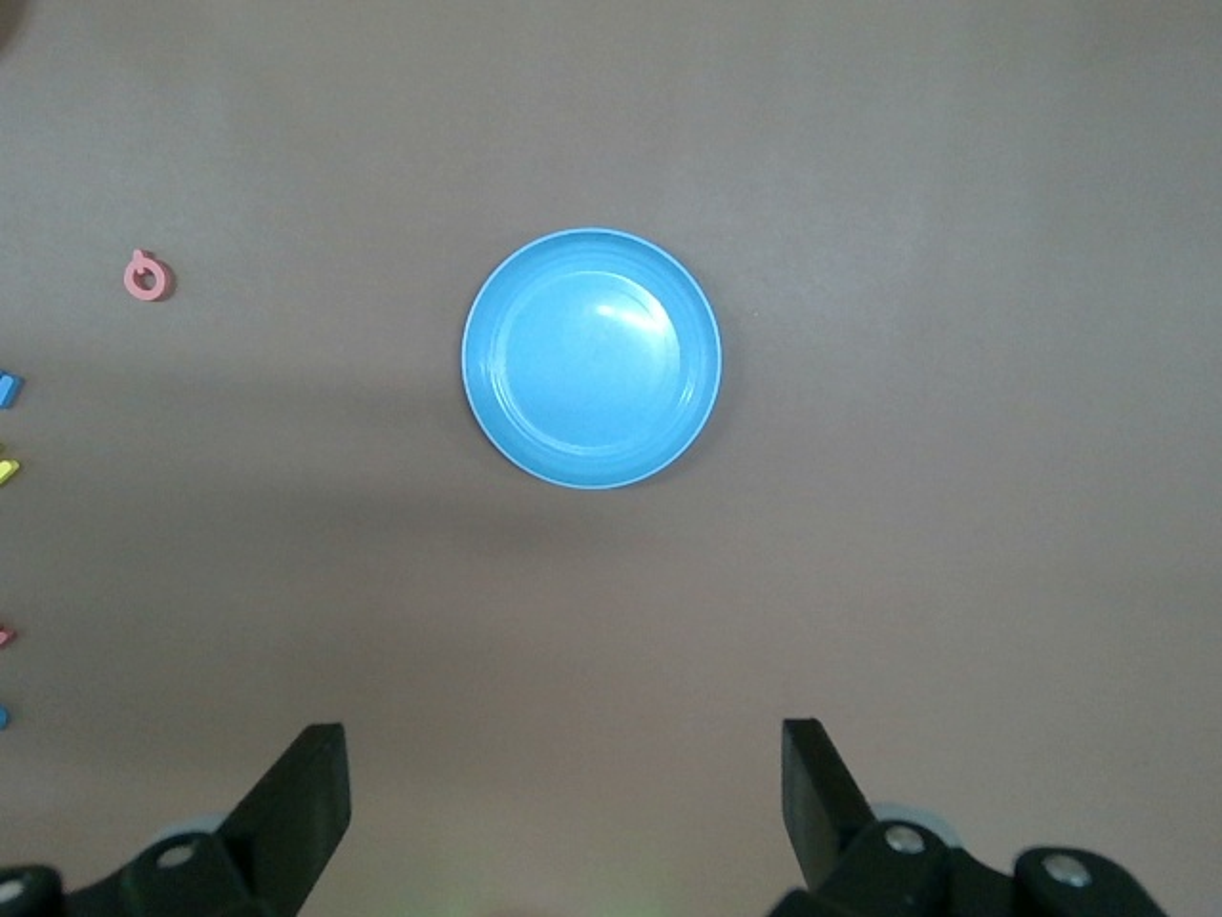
The blue plate @ (592, 344) is roughly 19.7 cm across.
The depth of the blue plate @ (592, 344) is 57.9 cm.
